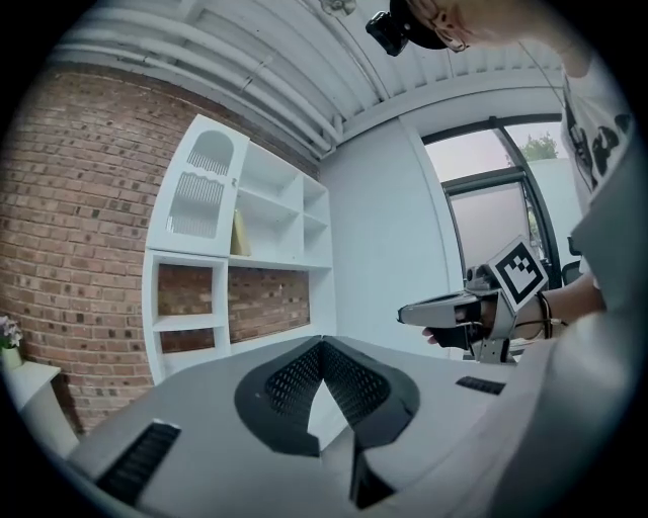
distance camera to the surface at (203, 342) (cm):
60.8
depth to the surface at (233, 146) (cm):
57.4
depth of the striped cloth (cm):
no striped cloth in view
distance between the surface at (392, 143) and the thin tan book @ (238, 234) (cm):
152.9
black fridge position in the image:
no black fridge in this image
